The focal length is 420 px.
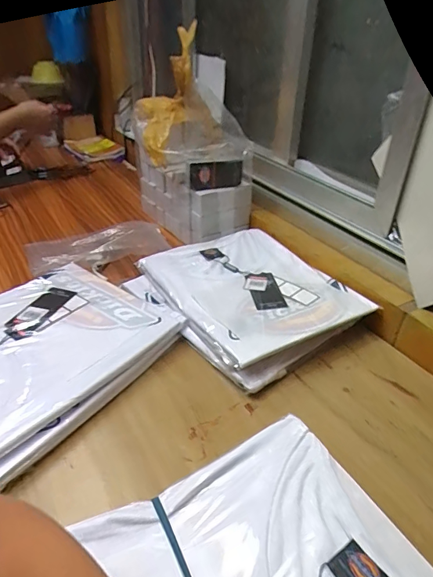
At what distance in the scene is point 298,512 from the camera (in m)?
0.351

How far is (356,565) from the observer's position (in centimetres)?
31.4

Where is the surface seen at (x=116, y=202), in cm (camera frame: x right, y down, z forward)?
(-28.5, -24.5, 119.1)

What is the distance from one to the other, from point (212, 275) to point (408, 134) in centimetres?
37.5

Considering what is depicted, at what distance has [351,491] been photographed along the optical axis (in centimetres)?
36.0

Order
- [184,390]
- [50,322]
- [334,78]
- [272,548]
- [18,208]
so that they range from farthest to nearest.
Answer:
[18,208], [334,78], [50,322], [184,390], [272,548]

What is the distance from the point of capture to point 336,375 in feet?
1.927

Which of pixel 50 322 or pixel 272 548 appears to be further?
pixel 50 322

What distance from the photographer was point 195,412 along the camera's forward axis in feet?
1.723

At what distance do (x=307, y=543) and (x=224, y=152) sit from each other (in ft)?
2.266

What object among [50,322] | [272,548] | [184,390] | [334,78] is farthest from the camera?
[334,78]

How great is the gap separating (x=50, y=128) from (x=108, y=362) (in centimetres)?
98.3

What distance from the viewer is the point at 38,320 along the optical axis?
603mm

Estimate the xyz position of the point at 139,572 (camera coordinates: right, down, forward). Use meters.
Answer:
(-0.059, 0.218, 0.319)

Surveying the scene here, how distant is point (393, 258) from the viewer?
26.86 inches

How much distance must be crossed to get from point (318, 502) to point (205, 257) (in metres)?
0.500

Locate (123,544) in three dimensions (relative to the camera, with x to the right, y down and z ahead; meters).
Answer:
(-0.075, 0.205, 0.333)

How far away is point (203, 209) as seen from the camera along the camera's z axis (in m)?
0.818

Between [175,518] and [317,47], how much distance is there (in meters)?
0.803

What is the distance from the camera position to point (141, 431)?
0.507 meters

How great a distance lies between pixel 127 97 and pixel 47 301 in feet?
3.371

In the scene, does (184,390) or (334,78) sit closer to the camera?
(184,390)

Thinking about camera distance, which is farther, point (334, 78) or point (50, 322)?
point (334, 78)
